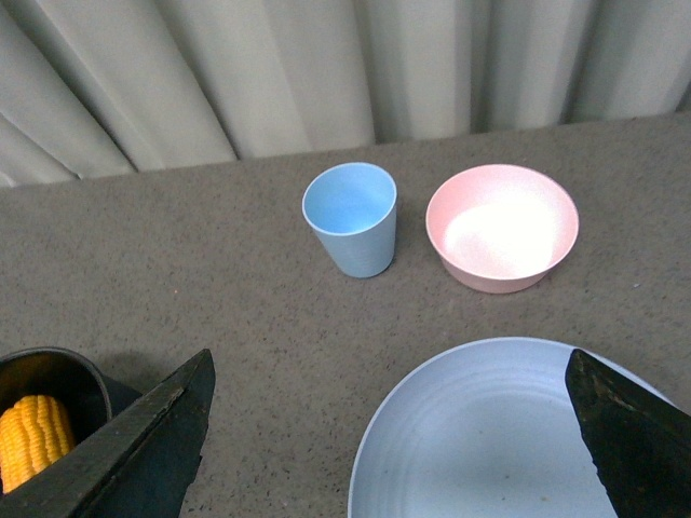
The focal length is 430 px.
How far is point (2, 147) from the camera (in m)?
0.527
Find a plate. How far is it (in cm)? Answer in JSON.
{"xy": [473, 437], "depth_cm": 29.2}
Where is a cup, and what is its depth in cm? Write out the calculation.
Position in the image: (349, 202)
Opposite edges: (349, 163), (349, 275)
Size in pixels = 275 − 163 = 112 px
True size ≈ 9.8 cm
Depth = focal length × true size / size in pixels = 430 × 9.8 / 112 = 37.6 cm
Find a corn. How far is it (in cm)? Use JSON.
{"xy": [37, 436], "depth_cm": 31.6}
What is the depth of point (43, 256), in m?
0.504
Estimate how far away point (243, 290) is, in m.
0.418
